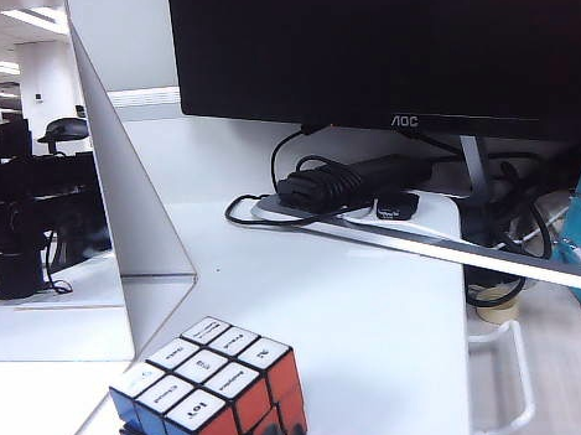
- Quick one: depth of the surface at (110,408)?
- Approximately 0.323 m.
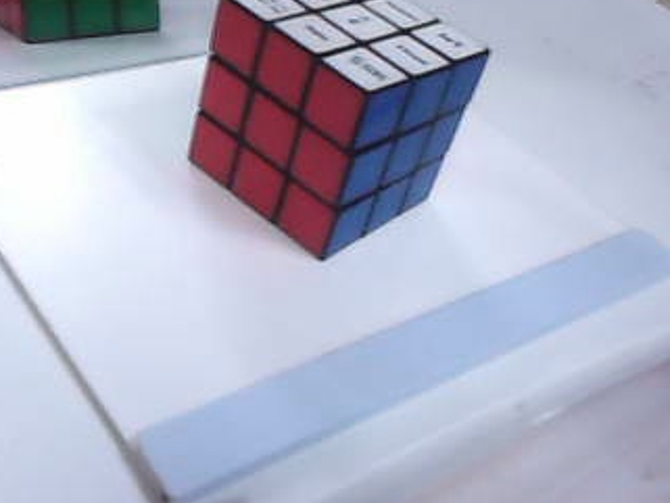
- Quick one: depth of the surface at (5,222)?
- Approximately 0.247 m.
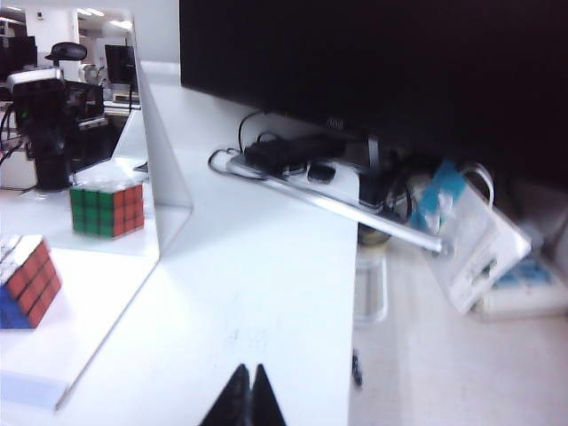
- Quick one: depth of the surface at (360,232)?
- Approximately 0.517 m.
